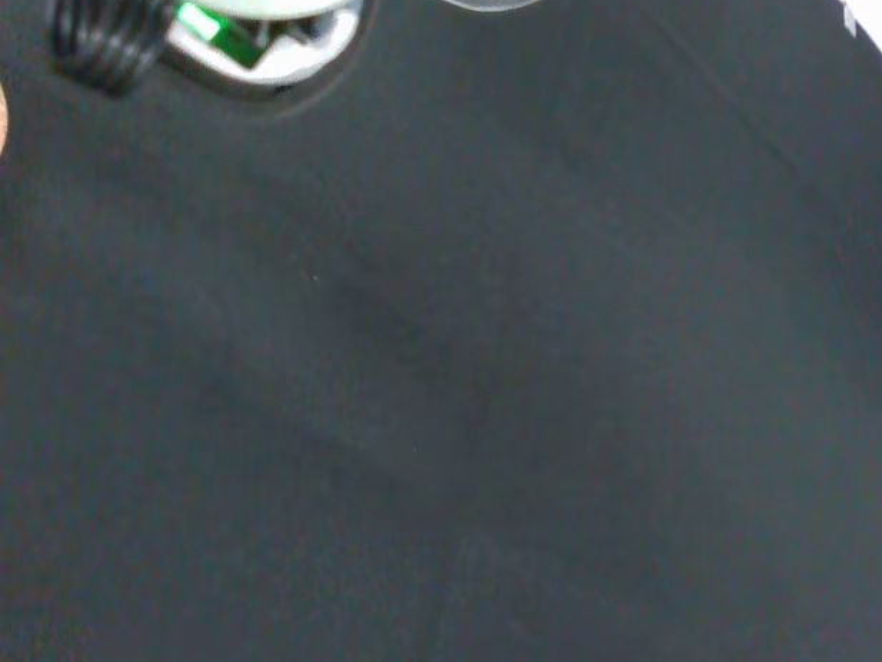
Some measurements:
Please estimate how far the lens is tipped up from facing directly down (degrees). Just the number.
45

